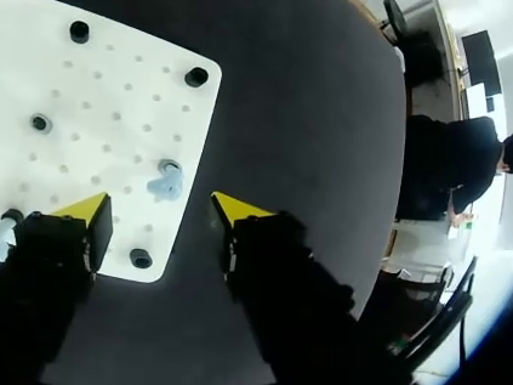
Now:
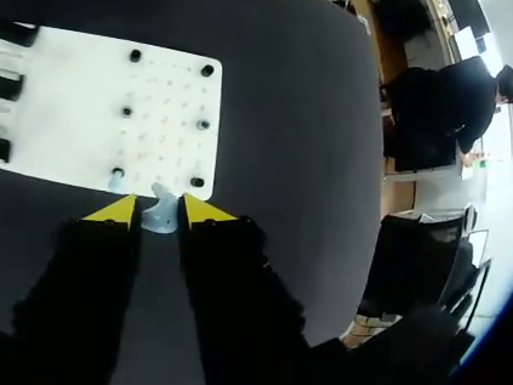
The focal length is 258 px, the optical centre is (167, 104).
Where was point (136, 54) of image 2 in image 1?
[81, 29]
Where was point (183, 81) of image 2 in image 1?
[153, 88]
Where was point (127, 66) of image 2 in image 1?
[66, 47]
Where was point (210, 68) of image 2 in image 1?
[202, 74]
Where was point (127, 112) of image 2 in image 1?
[44, 122]
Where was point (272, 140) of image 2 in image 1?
[274, 199]
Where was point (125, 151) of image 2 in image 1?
[33, 183]
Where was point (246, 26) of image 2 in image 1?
[268, 23]
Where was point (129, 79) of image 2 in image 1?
[62, 69]
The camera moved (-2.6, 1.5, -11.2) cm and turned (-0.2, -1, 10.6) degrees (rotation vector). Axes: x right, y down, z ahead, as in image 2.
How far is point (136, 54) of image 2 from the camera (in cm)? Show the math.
Match in image 1: (81, 29)
Lens distortion: too large to triangulate
Estimated depth ≈ 26.1 cm
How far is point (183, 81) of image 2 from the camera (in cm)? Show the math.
Match in image 1: (153, 88)
Lens distortion: small
Corrected for the turn = (153, 88) rotated by (0.2, 1, -10.6) degrees = (155, 90)
Shift in x = 155 - 183 = -28 px
Pixels from centre = 155 - 167 = -12 px
Depth = (focal length × move right - pixels from centre × move ahead) / shift = (258 × (-2.6) - (-12) × (-11.2)) / (-28) = (-670.8 - 134.4) / (-28) = -805.2 / (-28) = 28.8 cm
